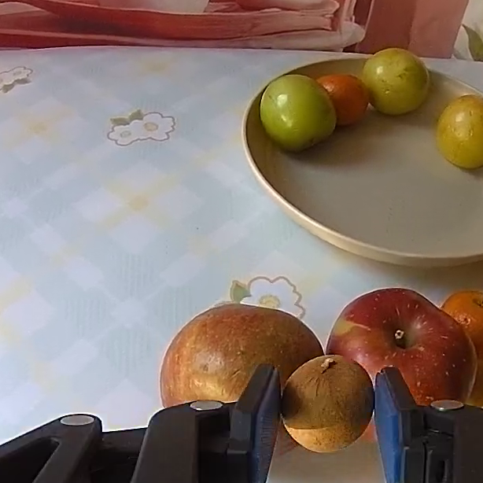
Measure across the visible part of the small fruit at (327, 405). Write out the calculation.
True size ≈ 2.6 cm
Opposite edges: (327, 354), (327, 453)
Apparent size = 453 - 354 = 99 px
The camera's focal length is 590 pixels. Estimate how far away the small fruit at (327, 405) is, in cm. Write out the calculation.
Distance = focal length * true size / apparent size = 590 * 2.6 / 99 = 15.5 cm
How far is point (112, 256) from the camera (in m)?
0.30
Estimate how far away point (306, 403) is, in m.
0.14
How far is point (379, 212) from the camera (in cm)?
34.3
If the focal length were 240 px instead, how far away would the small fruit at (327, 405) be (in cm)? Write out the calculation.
Distance = focal length * true size / apparent size = 240 * 2.6 / 99 = 6.3 cm
